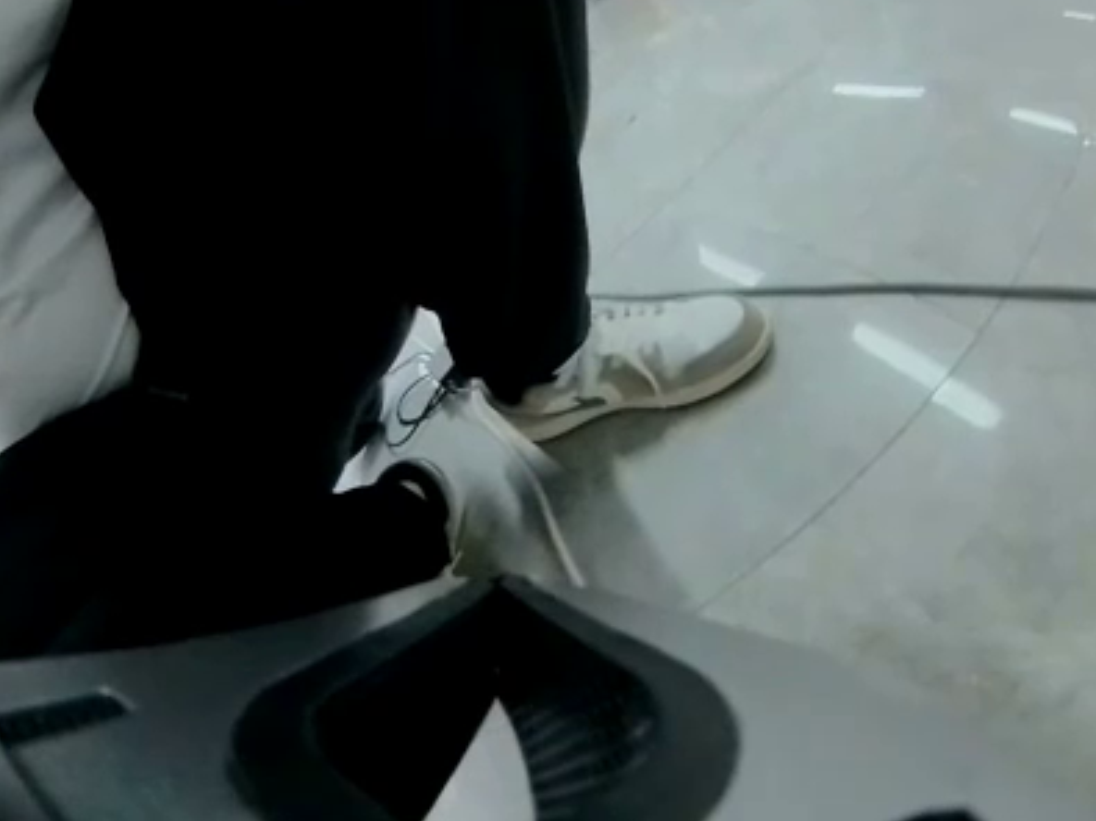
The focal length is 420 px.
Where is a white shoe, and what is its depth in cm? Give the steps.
Location: (653, 359)
Endpoints: (528, 389), (770, 327)
Size in pixels = sqrt((770 - 528)^2 + (389 - 327)^2) = 250 px
Real size ≈ 21.0 cm
Distance = focal length * real size / size in pixels = 420 * 21.0 / 250 = 35.3 cm
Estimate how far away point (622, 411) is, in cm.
38.3
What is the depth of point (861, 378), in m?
0.241
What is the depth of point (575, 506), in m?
0.359
